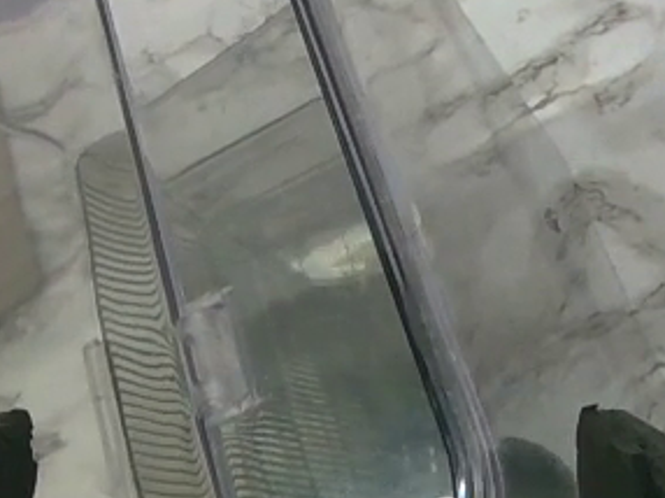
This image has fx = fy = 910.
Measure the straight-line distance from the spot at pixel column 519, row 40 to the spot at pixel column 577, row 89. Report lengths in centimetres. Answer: 4.6 centimetres.
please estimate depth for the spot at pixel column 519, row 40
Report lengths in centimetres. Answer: 49.4 centimetres.
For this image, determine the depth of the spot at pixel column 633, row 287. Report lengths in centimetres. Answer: 42.8 centimetres.
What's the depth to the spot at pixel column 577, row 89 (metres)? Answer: 0.471 metres.
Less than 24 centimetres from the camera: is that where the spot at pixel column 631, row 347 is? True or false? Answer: False.
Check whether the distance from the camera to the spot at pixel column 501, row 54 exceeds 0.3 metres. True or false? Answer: True.
